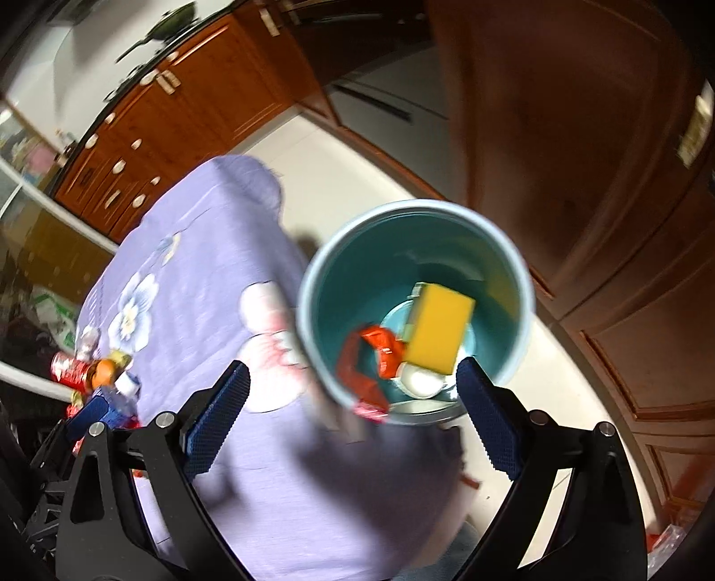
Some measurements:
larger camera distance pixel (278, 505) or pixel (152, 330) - pixel (152, 330)
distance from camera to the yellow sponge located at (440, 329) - 347 millimetres
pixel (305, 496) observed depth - 160 millimetres
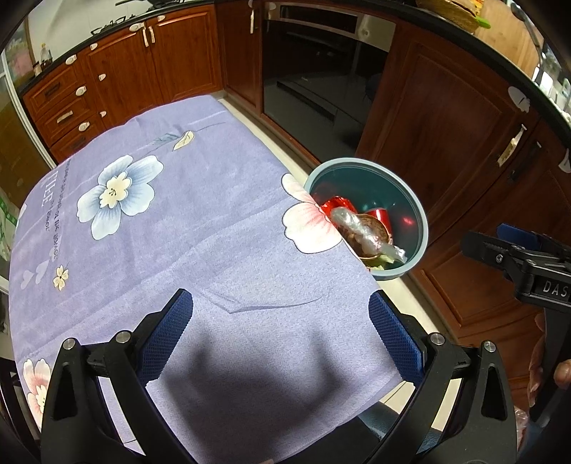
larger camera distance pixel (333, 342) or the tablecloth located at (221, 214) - the tablecloth located at (221, 214)
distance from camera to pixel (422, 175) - 466 millimetres
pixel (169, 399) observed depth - 144 millimetres
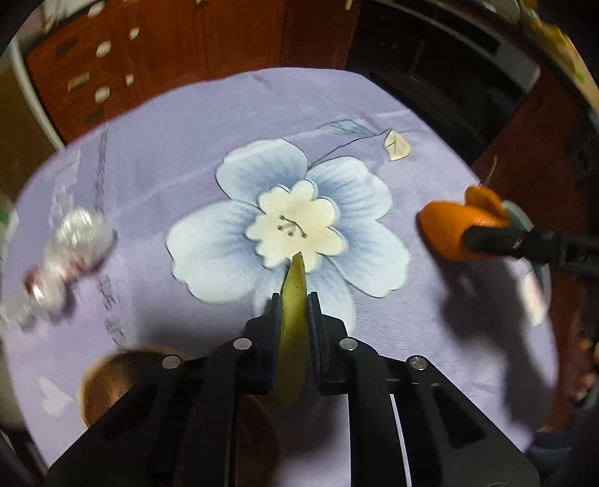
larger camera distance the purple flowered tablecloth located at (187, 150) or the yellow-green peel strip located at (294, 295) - the purple flowered tablecloth
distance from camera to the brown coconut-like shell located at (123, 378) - 96 millimetres
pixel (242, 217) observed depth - 152 millimetres
